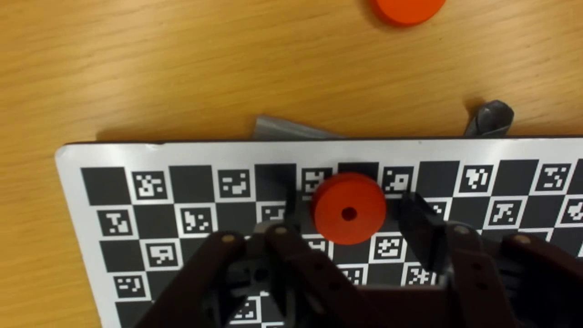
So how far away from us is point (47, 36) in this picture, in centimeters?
15
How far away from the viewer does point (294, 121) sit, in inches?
7
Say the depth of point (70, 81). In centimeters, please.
16
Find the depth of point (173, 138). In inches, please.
7
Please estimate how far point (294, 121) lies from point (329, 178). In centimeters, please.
4
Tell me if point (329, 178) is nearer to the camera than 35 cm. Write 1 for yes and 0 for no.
1
